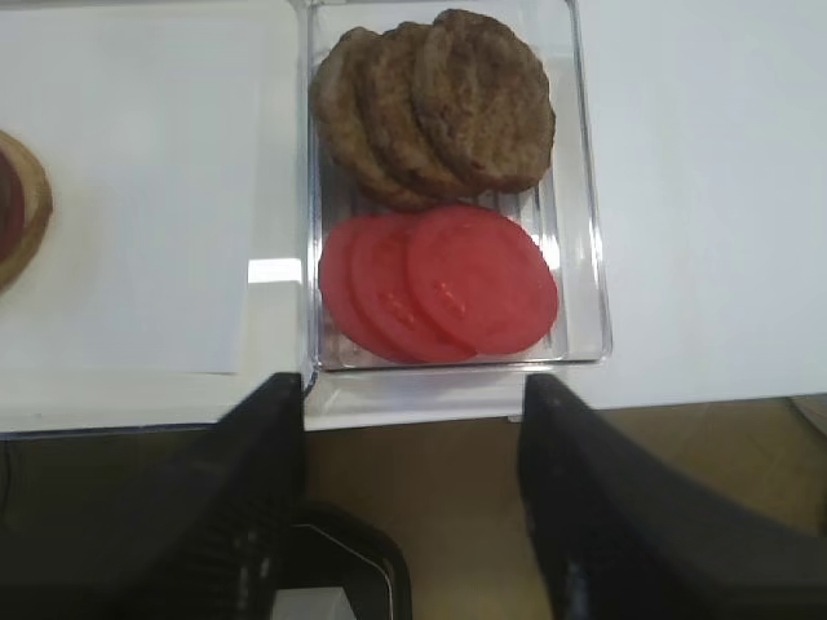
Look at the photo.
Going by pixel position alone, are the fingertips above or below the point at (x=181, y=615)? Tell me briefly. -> In the image, the fingertips are above the point at (x=181, y=615).
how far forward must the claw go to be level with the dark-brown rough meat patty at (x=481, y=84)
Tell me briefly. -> Still 219 mm.
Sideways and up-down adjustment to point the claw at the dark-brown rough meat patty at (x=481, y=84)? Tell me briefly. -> About 33 mm right and 48 mm up.
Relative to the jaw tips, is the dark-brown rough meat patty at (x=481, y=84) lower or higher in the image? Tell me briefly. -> The dark-brown rough meat patty at (x=481, y=84) is higher in the image.
